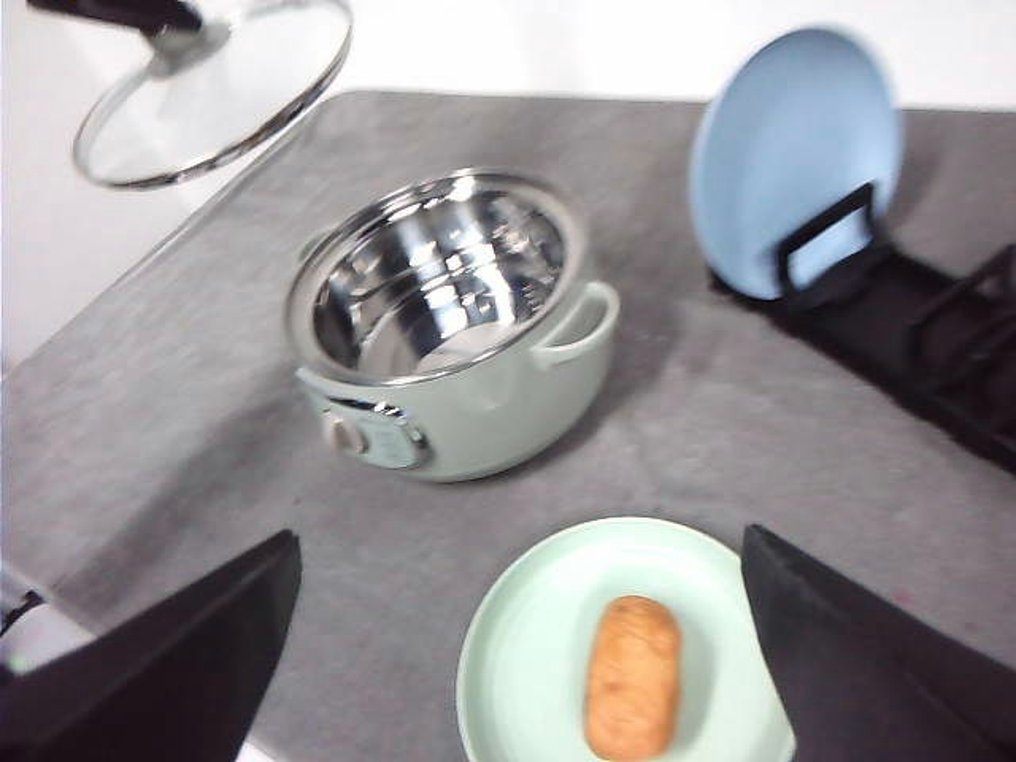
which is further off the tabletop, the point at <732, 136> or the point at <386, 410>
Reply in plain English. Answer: Of the point at <732, 136> and the point at <386, 410>, the point at <732, 136> is higher.
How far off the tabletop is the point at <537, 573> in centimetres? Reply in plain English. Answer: Measured up from the tabletop, the point at <537, 573> is at 1.7cm.
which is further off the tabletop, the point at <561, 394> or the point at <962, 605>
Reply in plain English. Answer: The one that's higher is the point at <561, 394>.
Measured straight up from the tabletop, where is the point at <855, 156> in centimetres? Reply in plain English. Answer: Relative to the tabletop, the height of the point at <855, 156> is 8.0cm.
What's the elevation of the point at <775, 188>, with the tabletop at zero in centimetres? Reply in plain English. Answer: The point at <775, 188> is 8.3cm above the tabletop.
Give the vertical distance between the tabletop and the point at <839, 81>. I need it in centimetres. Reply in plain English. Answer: Relative to the tabletop, the height of the point at <839, 81> is 13.8cm.
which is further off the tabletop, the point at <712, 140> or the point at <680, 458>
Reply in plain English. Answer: The one that's higher is the point at <712, 140>.
